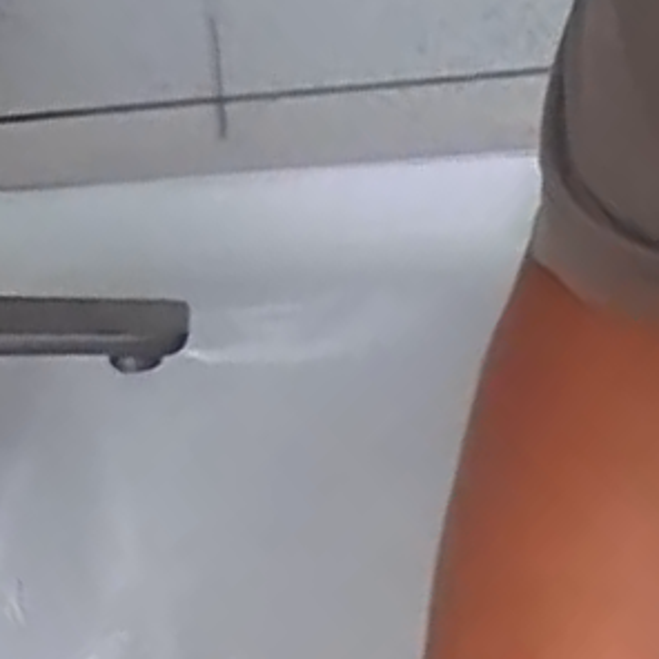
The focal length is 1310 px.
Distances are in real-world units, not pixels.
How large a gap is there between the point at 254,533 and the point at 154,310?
0.738 feet

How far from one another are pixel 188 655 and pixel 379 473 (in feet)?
0.53

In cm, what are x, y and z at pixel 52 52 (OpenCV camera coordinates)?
(-19.0, -18.9, 89.0)

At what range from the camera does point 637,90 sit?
343mm

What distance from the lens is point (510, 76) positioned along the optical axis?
0.92 meters

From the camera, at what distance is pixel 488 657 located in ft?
1.15

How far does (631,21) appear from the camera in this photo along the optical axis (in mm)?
337

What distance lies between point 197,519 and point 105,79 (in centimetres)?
34.2

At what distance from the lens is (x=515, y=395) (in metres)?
0.39

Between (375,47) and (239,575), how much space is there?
1.250 ft

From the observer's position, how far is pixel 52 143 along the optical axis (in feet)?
3.07

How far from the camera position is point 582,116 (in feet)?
1.22

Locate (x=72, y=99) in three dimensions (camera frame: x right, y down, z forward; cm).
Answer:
(-18.1, -16.2, 91.6)

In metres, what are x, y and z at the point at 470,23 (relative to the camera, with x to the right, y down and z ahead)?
(0.096, -0.208, 0.905)

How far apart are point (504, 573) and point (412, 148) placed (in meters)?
0.58

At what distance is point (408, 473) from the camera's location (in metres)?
0.79

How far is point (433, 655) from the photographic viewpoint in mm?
368
